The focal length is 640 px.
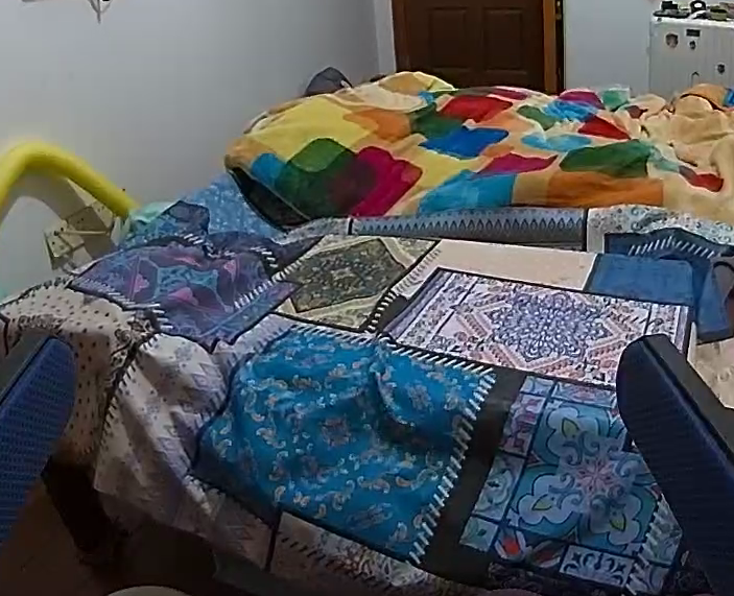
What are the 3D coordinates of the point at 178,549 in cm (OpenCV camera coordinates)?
(-30.3, 43.2, 99.0)

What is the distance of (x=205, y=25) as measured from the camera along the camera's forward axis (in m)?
1.90

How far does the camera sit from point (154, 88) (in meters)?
1.73

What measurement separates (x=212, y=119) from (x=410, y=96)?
2.884 ft

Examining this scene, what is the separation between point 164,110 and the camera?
1801mm

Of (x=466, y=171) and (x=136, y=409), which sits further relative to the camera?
(x=466, y=171)

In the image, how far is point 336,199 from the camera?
111.2 cm

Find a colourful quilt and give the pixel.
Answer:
[569, 159]

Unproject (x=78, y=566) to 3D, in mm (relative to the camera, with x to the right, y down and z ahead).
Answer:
(-464, 473, 942)

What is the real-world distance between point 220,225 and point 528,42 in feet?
7.77

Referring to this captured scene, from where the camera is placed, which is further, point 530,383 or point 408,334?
point 408,334

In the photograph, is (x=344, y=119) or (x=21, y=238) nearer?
(x=344, y=119)

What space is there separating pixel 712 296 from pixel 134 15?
1.60 metres

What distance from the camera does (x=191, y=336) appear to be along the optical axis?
683mm

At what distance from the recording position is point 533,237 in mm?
917

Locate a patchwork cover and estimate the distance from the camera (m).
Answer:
(360, 370), 0.648 m

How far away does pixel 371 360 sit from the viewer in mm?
663

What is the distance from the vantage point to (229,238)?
94.1 cm

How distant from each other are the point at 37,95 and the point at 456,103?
1000 millimetres
